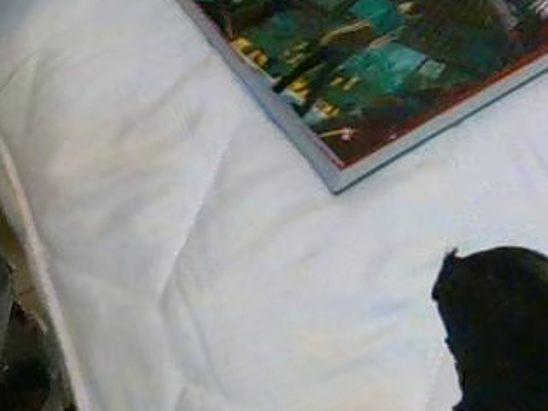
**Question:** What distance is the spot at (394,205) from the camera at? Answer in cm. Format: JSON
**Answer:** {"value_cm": 26.7}

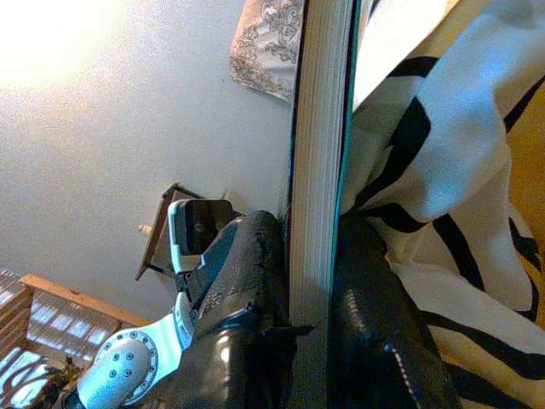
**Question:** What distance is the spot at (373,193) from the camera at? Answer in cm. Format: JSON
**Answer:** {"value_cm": 9.1}

